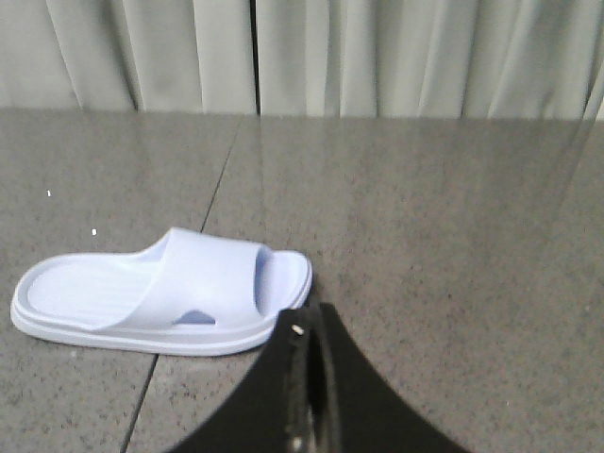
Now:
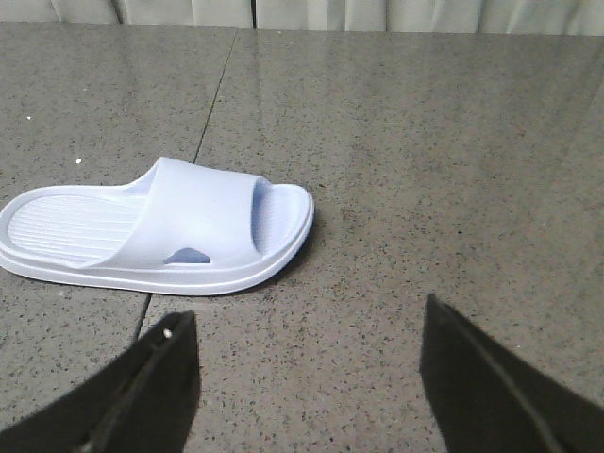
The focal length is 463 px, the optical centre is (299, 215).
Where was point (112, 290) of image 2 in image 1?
[121, 351]
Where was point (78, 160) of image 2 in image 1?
[94, 231]
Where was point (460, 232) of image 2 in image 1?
[450, 295]
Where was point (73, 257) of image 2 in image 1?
[87, 318]
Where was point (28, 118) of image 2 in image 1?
[48, 193]
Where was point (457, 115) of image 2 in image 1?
[444, 189]
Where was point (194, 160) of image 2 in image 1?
[202, 230]
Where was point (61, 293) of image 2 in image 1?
[74, 354]
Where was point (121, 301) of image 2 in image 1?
[130, 361]
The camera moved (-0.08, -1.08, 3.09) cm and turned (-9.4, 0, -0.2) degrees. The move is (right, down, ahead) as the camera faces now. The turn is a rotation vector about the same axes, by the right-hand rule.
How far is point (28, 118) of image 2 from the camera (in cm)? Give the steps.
In image 1: (48, 193)
Lens distortion: small
With the camera's turn undone = (48, 193) rotated by (9.4, 0, 0.2) degrees = (43, 115)
Disparity in x = 43 - 28 = 15 px
Pixels from centre = 43 - 299 = -256 px
Depth = (focal length · move right - pixels from centre · move ahead) / disparity = (463 · (-0.08) - (-256) · 3.09) / 15 = (-37.04 - (-791.04)) / 15 = 754 / 15 = 50.3 cm
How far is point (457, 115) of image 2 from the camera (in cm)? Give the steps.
In image 1: (444, 189)
Lens distortion: small
With the camera's turn undone = (444, 189) rotated by (9.4, 0, 0.2) degrees = (448, 112)
Disparity in x = 448 - 457 = -9 px, too small to triangulate
Estimated depth ≈ 51.1 cm
